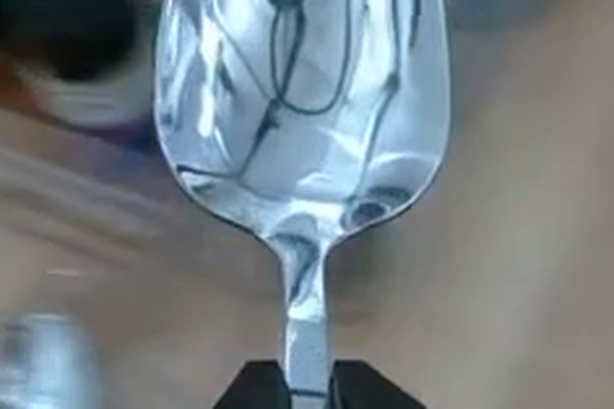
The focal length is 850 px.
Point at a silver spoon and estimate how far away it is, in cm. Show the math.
Location: (303, 56)
Opposite edges: (160, 132), (448, 132)
Span in pixels = 448 - 160 = 288 px
Real span ≈ 3.9 cm
Depth = focal length * real span / span in pixels = 850 * 3.9 / 288 = 11.5 cm
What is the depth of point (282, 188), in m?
0.112
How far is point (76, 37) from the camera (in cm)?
26.3
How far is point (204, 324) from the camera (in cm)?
32.9
